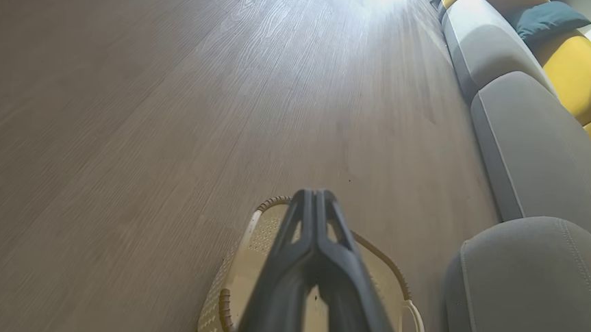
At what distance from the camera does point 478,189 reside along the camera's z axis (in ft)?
4.18

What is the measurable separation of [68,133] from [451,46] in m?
2.25

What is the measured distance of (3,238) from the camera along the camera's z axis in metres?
0.43

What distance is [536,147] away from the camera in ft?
3.91

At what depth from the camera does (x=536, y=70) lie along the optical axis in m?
1.66

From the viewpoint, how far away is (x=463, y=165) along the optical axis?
1.32 metres

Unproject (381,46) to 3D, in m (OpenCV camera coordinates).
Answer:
(0.395, -0.559, 1.520)

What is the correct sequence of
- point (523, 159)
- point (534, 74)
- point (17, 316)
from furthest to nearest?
point (534, 74) → point (523, 159) → point (17, 316)

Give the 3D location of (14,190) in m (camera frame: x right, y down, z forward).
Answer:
(-0.370, 0.033, 0.461)

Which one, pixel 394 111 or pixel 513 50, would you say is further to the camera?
pixel 513 50

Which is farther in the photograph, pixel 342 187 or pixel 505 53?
pixel 505 53

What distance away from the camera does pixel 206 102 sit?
2.402 feet

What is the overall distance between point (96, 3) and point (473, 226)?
47.86 inches

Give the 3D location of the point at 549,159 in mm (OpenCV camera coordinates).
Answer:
(910, -21, 1118)

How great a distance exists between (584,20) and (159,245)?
281.6 cm

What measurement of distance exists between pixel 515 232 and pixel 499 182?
0.73 meters

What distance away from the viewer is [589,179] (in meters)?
1.02

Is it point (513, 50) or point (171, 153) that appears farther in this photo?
point (513, 50)

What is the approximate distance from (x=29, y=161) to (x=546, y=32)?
2.76 meters

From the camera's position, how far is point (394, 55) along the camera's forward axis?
1.56 metres

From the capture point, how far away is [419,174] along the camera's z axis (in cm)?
107.9

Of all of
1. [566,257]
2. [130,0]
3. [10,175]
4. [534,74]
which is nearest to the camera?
[10,175]

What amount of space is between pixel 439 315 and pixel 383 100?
2.457 feet
